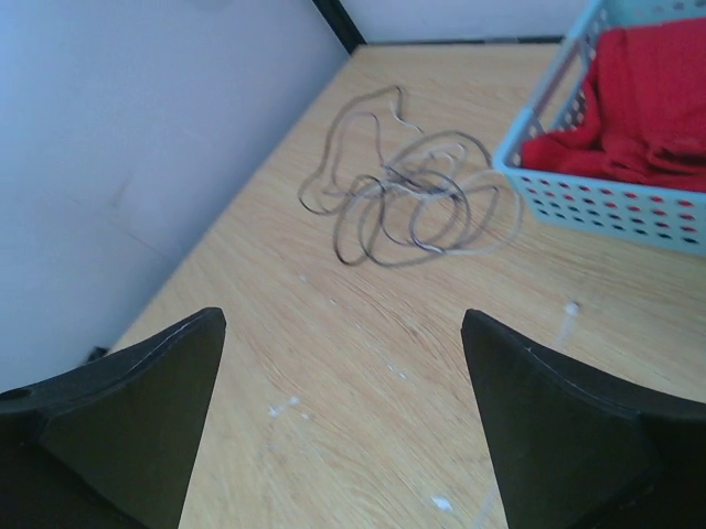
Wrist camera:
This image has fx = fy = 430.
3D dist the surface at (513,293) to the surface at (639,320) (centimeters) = 9
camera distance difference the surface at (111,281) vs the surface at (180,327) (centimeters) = 63
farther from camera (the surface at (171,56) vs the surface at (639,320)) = surface at (171,56)
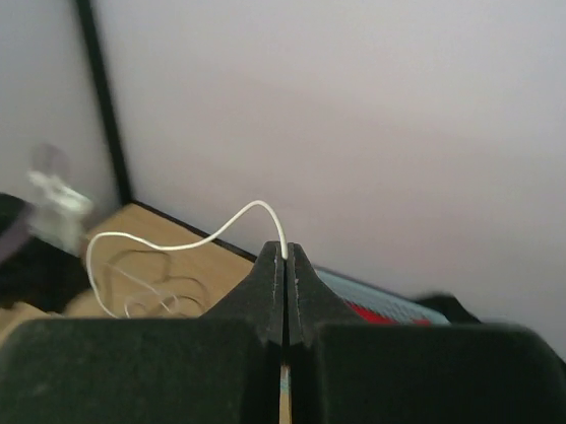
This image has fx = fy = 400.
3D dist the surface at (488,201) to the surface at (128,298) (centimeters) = 66
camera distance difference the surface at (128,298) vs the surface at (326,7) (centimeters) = 24
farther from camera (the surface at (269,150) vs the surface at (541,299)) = surface at (269,150)
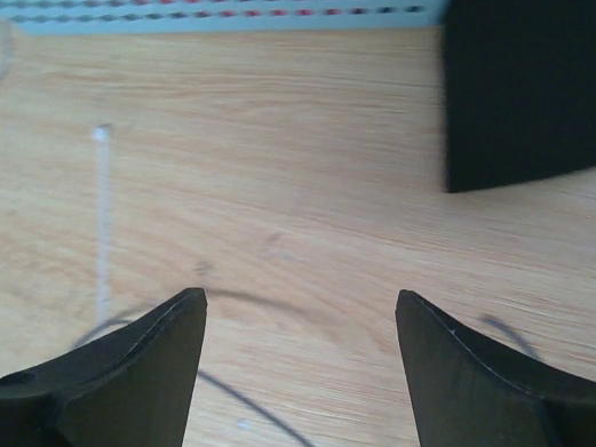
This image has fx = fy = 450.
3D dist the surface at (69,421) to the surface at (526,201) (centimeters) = 24
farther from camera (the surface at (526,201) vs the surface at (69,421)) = surface at (526,201)
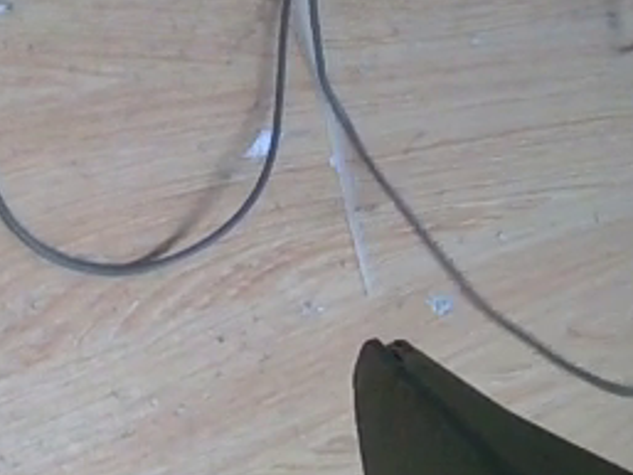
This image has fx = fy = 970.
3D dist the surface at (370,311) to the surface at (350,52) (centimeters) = 10
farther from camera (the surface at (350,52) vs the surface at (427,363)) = surface at (350,52)
